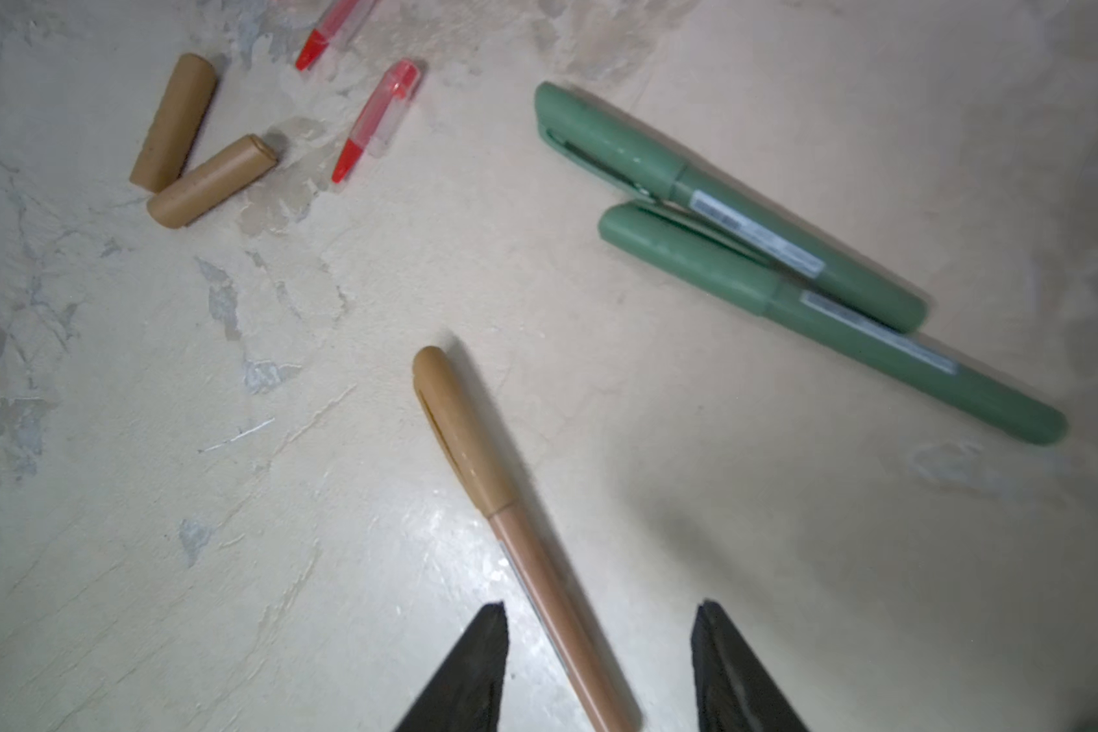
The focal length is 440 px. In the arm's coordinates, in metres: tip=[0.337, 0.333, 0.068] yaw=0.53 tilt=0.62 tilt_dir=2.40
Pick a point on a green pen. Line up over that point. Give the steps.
Green pen: at (614, 150)
Spot straight below the gripper: (628, 568)
Error right in the image ~ -0.001 m
Error up in the image ~ 0.126 m
Image right, in the arm's axes = (cos(yaw), sin(yaw)) = (cos(0.53), sin(0.53)) = (0.863, 0.506)
Image up, in the arm's axes = (-sin(yaw), cos(yaw)) = (-0.506, 0.863)
Move = error right * image right + error up * image up = -0.001 * (0.863, 0.506) + 0.126 * (-0.506, 0.863) = (-0.065, 0.108) m
New position = tip + move = (0.337, 0.333) + (-0.065, 0.108) = (0.272, 0.441) m
Length of the move = sqrt((-0.065)**2 + 0.108**2) = 0.126 m
Already lined up (within 0.02 m)? 0.126 >= 0.02, so no
